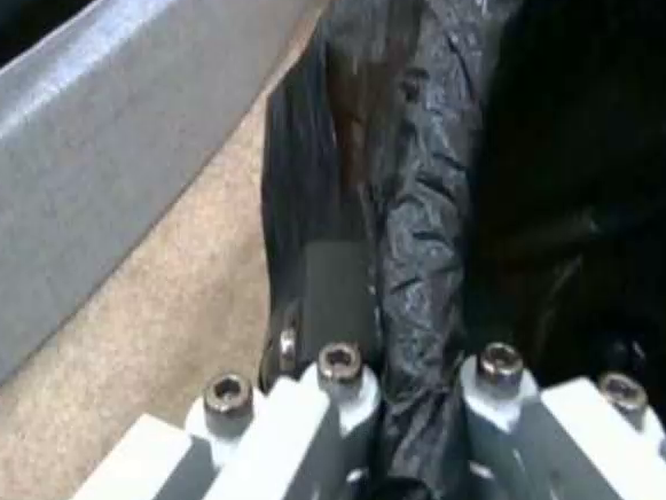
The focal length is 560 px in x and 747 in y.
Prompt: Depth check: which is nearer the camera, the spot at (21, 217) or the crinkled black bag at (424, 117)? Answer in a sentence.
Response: In the depth comparison of the spot at (21, 217) and the crinkled black bag at (424, 117), the closer one is the crinkled black bag at (424, 117).

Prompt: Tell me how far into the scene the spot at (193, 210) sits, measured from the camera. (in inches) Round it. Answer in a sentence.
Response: The distance from the camera to the spot at (193, 210) is 24 in.

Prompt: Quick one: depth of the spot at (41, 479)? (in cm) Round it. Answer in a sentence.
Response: Along the camera's viewing axis, the spot at (41, 479) is 46 cm out.

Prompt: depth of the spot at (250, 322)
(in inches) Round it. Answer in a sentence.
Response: The camera sees the spot at (250, 322) at a depth of 21 in.

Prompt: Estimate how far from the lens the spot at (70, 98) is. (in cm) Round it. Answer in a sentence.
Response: The spot at (70, 98) appears at a camera distance of 44 cm.

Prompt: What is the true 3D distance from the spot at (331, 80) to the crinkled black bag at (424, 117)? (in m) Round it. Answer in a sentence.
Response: The straight-line distance between the spot at (331, 80) and the crinkled black bag at (424, 117) is 0.04 m.

